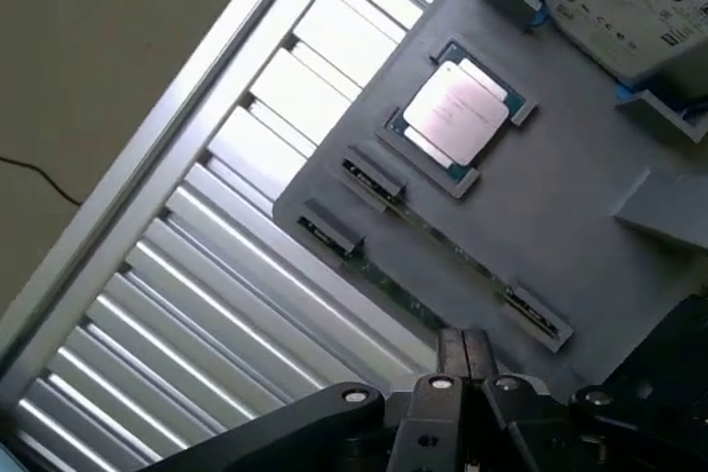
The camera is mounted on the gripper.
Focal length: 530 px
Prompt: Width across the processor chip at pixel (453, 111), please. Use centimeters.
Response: That'd be about 4.3 cm.

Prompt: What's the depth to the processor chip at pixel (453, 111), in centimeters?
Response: The processor chip at pixel (453, 111) sits about 26.3 cm away.

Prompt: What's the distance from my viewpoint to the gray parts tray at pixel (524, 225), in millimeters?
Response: Its depth is about 279 mm.

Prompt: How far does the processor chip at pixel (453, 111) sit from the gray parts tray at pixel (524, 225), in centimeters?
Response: That's roughly 7.1 cm.

